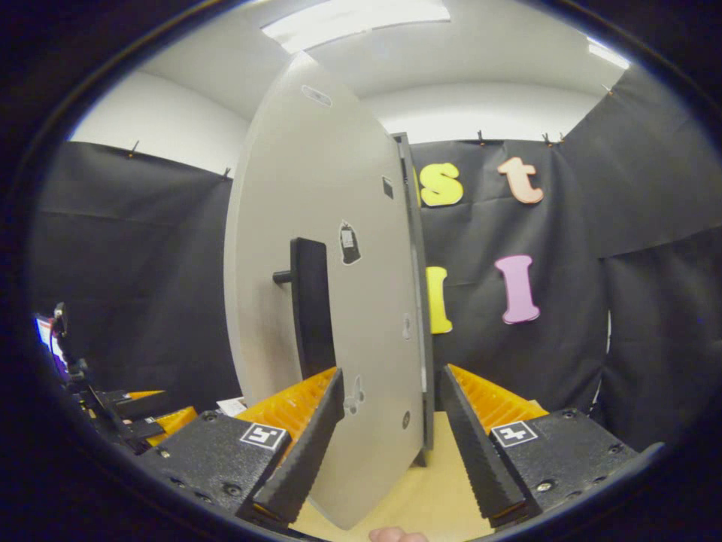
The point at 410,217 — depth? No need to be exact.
Approximately 450 millimeters.
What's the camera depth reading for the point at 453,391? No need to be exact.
Approximately 110 millimeters.
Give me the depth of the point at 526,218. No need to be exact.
Approximately 786 millimeters.
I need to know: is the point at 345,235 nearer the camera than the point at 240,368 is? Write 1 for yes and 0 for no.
0
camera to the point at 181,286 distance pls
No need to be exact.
Approximately 602 millimeters.
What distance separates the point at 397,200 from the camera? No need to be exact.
Approximately 412 millimeters.
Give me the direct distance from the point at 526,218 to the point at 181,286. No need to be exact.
Approximately 1279 millimeters.
